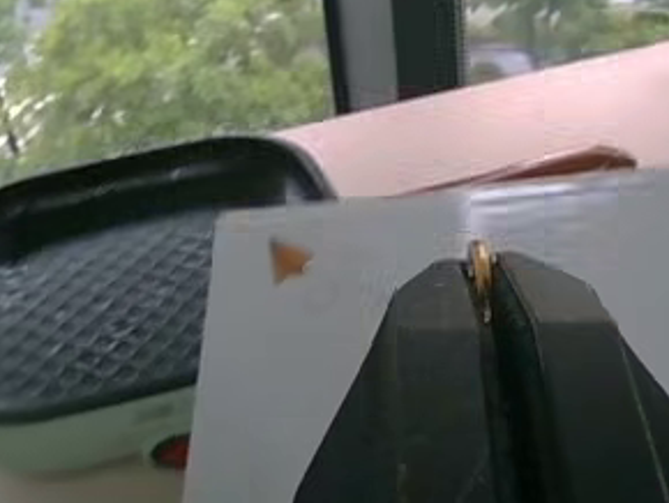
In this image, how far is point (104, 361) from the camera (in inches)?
12.65

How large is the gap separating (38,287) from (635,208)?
0.266 meters

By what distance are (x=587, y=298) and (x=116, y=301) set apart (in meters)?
0.289

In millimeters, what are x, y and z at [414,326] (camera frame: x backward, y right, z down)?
(-79, 7, 6)

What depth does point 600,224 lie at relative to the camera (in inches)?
6.57

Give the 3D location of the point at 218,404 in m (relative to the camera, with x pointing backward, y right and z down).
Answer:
(-0.138, -0.017, 0.023)

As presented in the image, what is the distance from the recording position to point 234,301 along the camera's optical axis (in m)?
0.158

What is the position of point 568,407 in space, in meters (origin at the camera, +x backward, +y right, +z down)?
(-0.068, 0.018, 0.012)

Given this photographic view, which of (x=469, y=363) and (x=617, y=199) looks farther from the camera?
(x=617, y=199)

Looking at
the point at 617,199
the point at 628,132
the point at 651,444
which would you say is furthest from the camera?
the point at 628,132

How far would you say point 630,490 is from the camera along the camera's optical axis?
0.063m

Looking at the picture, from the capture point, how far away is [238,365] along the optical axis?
144 mm

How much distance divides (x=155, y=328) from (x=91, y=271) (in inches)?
2.35

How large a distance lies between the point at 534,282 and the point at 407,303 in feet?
0.040

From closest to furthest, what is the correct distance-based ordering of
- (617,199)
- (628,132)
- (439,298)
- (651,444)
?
(651,444) → (439,298) → (617,199) → (628,132)

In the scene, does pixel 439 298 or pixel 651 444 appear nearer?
pixel 651 444

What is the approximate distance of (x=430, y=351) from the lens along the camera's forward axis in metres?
0.075

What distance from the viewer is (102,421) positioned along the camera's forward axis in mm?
294

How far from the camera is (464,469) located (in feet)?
0.213

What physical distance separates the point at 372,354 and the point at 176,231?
32.5 cm

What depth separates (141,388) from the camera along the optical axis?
294mm

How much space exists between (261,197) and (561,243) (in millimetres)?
255
